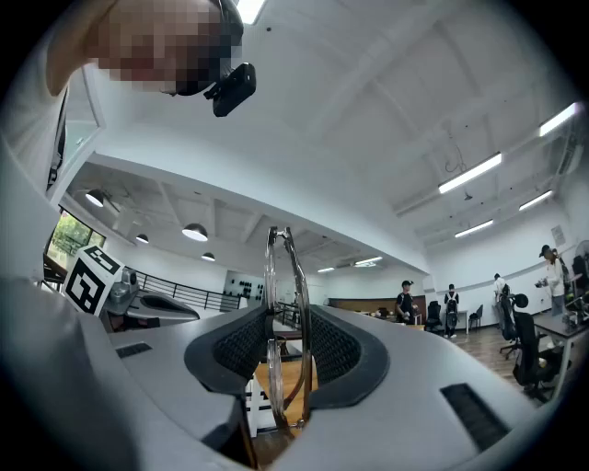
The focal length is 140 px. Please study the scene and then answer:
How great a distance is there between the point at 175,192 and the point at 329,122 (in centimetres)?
443.1

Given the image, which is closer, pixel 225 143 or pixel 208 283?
pixel 225 143

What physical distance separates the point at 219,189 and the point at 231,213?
346.8cm

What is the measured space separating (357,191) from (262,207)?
72.18 inches

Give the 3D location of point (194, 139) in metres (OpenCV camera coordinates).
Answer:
(-1.100, -1.094, 1.188)

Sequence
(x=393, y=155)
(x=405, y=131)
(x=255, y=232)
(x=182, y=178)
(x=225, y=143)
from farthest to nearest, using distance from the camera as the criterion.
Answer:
(x=255, y=232) > (x=393, y=155) > (x=405, y=131) > (x=225, y=143) > (x=182, y=178)

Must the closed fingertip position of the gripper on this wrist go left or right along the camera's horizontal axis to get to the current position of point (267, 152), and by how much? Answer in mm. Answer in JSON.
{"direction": "left", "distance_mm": 313}

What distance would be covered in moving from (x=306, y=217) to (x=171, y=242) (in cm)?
645.6

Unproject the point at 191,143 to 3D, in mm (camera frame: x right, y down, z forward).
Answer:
(-1097, -1010, 1158)

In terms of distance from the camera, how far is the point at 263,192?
138.9 centimetres

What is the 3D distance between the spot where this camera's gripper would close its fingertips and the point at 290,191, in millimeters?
1570

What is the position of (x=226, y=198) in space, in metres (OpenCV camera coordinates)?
(-0.676, -0.394, 1.333)

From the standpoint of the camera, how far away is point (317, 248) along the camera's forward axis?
556.2cm

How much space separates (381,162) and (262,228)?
4.275m

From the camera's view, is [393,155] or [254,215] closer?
[393,155]

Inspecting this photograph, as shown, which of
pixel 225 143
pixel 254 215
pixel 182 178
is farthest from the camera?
pixel 254 215

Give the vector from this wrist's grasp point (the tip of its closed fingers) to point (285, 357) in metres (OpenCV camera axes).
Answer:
(-0.053, 1.024, 0.903)

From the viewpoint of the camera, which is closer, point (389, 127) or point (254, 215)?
point (389, 127)

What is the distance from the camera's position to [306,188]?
171.5cm

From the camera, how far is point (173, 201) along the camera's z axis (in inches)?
145.81

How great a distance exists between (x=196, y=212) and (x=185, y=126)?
3.793 meters

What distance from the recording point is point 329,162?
2198 millimetres

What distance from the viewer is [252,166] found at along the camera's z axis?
143.5 cm

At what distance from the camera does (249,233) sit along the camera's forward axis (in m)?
5.480

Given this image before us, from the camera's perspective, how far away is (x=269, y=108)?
1.686 metres

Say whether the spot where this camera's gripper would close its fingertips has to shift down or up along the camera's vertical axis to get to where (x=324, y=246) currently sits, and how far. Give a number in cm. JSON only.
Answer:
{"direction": "down", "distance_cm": 37.1}

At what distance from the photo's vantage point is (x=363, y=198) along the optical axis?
2.384 metres
